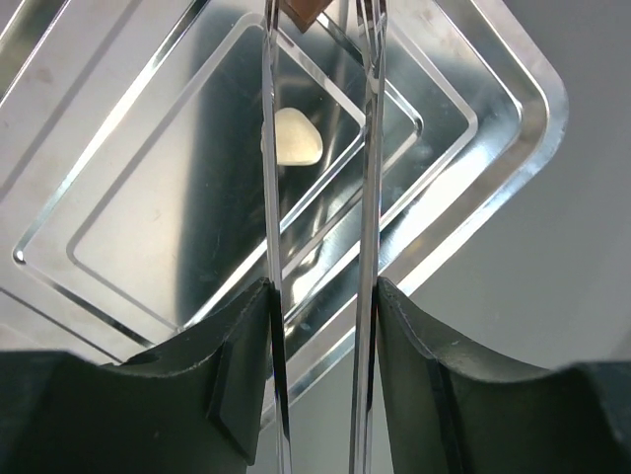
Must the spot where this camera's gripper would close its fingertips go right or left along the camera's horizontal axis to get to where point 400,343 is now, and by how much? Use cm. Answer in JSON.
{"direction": "right", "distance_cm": 1.9}

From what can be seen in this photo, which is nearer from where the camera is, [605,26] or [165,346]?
[165,346]

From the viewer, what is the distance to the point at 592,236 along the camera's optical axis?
24.9 centimetres

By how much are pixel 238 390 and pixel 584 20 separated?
249 millimetres

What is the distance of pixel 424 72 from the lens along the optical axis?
20.8 centimetres

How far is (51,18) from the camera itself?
0.608 ft

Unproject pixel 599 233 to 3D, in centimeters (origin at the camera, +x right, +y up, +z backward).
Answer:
(18.3, 0.3, -24.9)

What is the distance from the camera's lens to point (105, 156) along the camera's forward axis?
0.210m

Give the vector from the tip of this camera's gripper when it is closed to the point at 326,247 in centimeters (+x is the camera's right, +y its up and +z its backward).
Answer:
(0.3, 1.3, -8.9)

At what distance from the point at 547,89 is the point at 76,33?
246 millimetres

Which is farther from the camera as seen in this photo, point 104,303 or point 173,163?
point 104,303

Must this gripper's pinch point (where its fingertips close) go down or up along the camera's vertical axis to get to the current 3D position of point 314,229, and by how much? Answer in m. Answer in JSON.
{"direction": "up", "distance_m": 0.024}

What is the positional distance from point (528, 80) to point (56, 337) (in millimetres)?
322

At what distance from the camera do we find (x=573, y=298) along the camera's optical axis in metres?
0.264

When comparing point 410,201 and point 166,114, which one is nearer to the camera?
point 166,114

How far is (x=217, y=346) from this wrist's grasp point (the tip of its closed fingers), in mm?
70

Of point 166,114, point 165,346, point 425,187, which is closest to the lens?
point 165,346

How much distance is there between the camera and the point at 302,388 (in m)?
0.266

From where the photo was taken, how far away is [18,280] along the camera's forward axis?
23.1 centimetres

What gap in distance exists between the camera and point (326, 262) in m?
0.241

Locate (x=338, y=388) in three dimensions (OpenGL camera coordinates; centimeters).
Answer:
(1.3, -10.8, -27.5)

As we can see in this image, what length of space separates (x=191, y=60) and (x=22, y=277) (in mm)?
166

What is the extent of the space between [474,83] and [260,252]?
15.6cm

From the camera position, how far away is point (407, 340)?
89 millimetres

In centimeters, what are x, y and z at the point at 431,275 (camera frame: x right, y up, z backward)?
(7.2, -2.4, -25.0)

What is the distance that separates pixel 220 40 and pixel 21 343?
0.225m

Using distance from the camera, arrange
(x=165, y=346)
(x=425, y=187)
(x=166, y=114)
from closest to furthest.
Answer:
(x=165, y=346), (x=166, y=114), (x=425, y=187)
